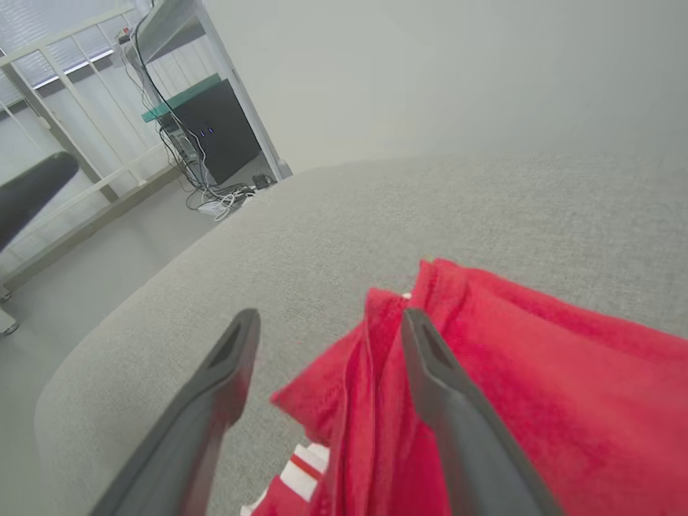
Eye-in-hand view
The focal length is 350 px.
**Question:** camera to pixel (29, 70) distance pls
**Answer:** 85.0 inches.

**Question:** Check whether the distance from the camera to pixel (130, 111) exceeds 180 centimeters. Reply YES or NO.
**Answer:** YES

